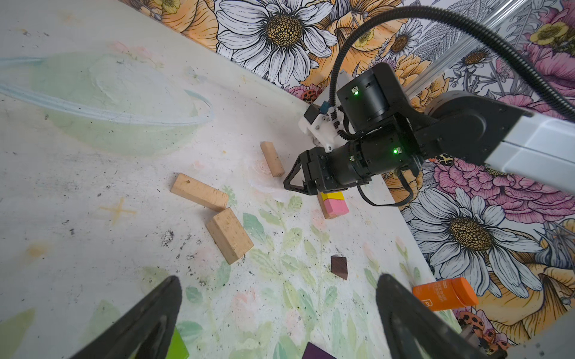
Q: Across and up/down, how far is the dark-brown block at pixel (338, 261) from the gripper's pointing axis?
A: 0.113 m right, 0.223 m down
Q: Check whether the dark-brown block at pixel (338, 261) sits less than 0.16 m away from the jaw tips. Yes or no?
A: no
